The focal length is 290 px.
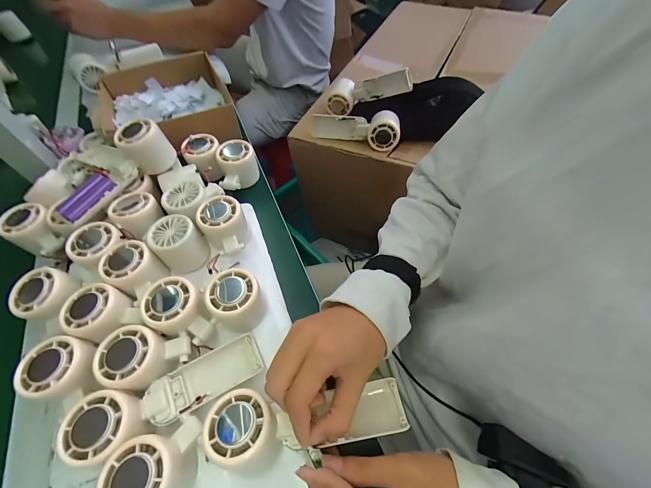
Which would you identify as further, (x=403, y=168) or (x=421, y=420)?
(x=403, y=168)

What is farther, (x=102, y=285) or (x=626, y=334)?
(x=102, y=285)

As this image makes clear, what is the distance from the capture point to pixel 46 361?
0.270 m

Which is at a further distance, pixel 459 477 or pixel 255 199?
pixel 255 199

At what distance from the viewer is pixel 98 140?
0.462m

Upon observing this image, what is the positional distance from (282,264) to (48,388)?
0.253 meters

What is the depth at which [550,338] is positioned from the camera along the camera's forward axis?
18.6cm

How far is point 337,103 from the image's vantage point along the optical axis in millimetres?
579

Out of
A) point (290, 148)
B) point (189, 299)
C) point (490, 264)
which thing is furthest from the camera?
point (290, 148)

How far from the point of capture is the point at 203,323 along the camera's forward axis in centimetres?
31.0

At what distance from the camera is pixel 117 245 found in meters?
0.336

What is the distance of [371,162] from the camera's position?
0.533 m

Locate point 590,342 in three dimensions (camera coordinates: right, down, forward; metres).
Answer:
(0.151, 0.056, 0.167)

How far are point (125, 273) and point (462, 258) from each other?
0.361m

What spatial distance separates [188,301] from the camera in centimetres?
30.5

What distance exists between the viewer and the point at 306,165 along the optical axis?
63.9 cm

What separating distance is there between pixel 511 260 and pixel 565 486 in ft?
0.695

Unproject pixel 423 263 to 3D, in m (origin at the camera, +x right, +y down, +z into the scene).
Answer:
(0.109, 0.021, 0.325)

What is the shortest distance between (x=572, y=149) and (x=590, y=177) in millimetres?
24

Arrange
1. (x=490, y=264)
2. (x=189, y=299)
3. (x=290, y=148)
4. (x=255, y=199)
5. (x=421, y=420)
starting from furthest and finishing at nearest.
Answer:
(x=290, y=148)
(x=255, y=199)
(x=421, y=420)
(x=189, y=299)
(x=490, y=264)

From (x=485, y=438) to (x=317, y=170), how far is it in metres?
0.522

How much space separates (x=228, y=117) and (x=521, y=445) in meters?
0.566

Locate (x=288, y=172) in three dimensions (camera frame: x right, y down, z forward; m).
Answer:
(-0.144, -0.279, 1.146)
